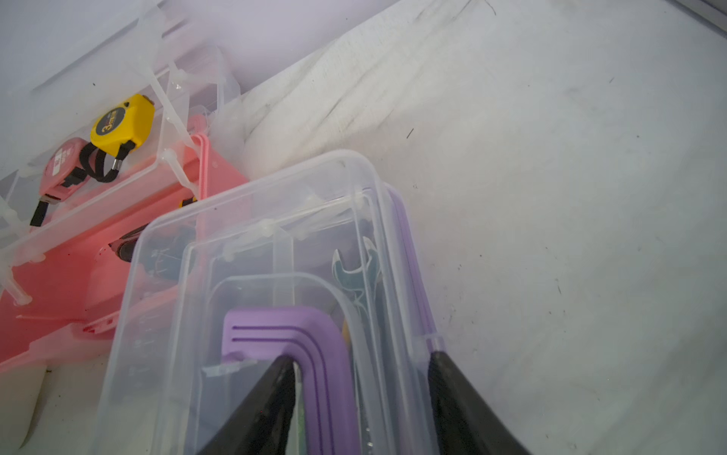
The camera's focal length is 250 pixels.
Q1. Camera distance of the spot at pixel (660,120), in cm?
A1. 20.0

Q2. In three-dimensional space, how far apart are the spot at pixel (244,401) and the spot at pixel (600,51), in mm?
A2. 362

